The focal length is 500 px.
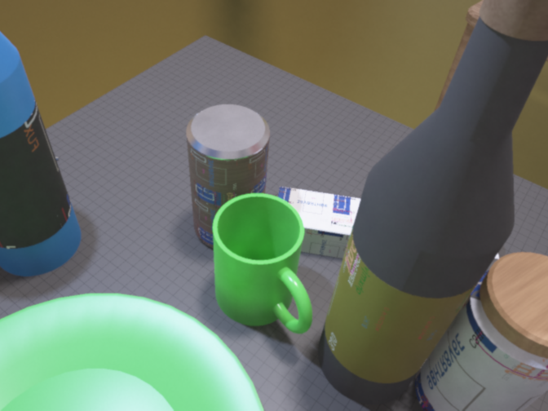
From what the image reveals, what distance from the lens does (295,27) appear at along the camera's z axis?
194.7 cm

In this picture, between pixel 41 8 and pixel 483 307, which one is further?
pixel 41 8

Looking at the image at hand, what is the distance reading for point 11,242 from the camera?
0.391 metres

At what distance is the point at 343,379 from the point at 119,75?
1.527 metres

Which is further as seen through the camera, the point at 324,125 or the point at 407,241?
the point at 324,125

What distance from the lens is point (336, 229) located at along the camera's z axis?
43.9cm

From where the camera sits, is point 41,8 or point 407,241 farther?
point 41,8

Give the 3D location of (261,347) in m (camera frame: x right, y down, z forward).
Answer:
(-0.010, 0.114, 0.398)

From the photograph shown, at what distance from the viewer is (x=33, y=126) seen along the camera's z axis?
0.346 metres

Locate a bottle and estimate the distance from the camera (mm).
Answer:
(436, 209), 229 mm

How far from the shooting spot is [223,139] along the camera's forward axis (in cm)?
37.9

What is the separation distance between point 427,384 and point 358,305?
10.6 centimetres

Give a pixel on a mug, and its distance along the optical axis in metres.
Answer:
[257,280], 0.361 metres

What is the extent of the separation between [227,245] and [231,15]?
176.0cm

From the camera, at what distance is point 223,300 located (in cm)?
40.2

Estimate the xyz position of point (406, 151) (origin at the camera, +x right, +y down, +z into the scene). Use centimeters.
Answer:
(6.3, -2.6, 23.8)

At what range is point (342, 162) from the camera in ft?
1.808

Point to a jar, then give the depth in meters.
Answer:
(512, 337), 0.269 meters

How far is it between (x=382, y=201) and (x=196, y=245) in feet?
0.826

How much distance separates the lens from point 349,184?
1.735ft

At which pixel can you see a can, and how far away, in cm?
(224, 161), 37.2 cm
